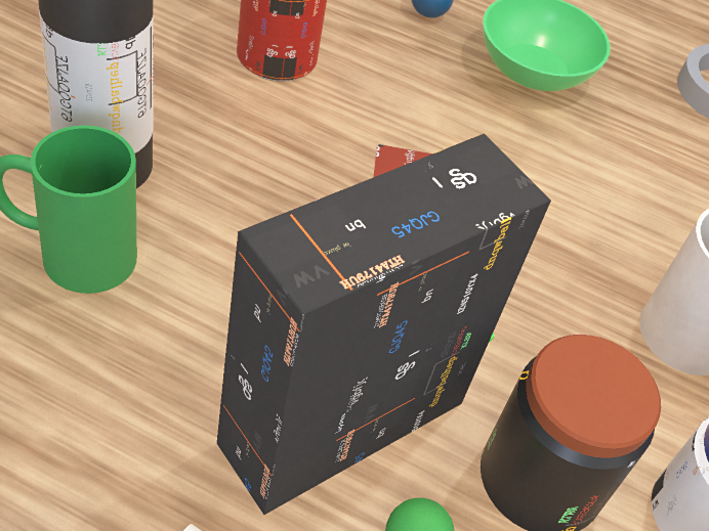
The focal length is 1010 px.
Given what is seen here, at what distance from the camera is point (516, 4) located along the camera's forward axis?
3.210ft

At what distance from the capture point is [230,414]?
0.62 meters

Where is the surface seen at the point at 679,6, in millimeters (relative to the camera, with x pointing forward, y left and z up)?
(1087, -354, 282)

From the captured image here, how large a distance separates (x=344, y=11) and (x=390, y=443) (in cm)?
48.0

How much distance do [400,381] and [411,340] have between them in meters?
0.04

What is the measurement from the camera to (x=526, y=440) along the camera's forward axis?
23.63 inches

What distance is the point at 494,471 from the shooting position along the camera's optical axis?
2.125 feet

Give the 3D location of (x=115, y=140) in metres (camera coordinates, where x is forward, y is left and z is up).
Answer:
(0.690, 0.164, 0.086)

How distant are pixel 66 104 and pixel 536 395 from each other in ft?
1.27

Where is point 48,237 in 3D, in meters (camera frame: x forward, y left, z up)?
(0.690, 0.209, 0.019)

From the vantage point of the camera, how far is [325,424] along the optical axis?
1.932 feet

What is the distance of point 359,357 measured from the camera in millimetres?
549

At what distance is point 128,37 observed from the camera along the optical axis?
0.68 meters

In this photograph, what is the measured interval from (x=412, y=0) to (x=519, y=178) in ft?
1.57

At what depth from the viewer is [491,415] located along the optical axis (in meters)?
0.71

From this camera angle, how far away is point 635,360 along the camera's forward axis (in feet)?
2.01
